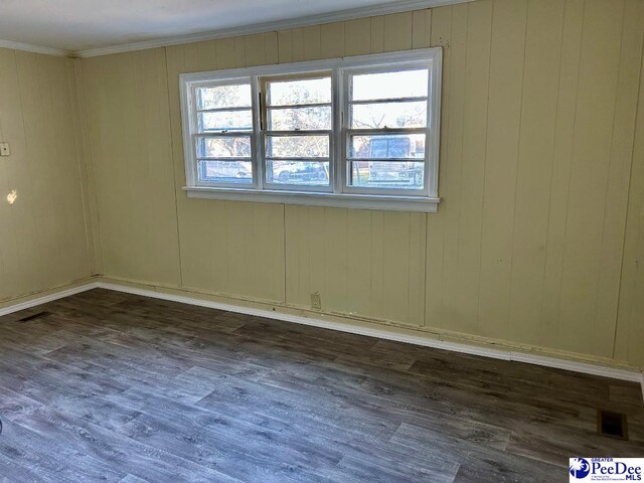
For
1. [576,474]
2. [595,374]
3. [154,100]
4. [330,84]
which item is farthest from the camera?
[154,100]

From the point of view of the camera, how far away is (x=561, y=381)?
120 inches

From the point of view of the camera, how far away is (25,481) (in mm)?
2184

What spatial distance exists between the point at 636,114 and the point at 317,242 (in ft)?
7.62

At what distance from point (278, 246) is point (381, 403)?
1.77m

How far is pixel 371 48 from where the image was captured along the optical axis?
3.50 metres

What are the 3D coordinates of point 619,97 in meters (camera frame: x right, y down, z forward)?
(1.75, -0.85, 2.86)

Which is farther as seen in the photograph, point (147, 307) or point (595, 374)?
point (147, 307)

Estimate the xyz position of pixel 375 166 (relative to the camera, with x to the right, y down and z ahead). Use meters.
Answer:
(0.41, -0.57, 3.68)

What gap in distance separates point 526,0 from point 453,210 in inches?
54.6

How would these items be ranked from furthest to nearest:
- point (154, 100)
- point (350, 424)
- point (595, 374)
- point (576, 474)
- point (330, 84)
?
point (154, 100) → point (330, 84) → point (595, 374) → point (350, 424) → point (576, 474)

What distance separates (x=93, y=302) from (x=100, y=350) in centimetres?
131

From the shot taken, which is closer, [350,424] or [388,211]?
[350,424]

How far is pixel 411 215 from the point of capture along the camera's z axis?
141 inches

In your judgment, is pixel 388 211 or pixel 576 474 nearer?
pixel 576 474

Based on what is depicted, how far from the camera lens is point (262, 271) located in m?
4.30

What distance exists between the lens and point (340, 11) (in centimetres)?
348

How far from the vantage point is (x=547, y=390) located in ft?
9.67

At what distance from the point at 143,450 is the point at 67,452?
0.37 metres

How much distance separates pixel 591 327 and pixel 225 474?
2409mm

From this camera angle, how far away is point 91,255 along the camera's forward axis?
5227 millimetres

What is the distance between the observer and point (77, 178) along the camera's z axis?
504cm

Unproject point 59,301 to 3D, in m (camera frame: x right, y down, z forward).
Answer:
(-2.60, 0.59, 4.81)
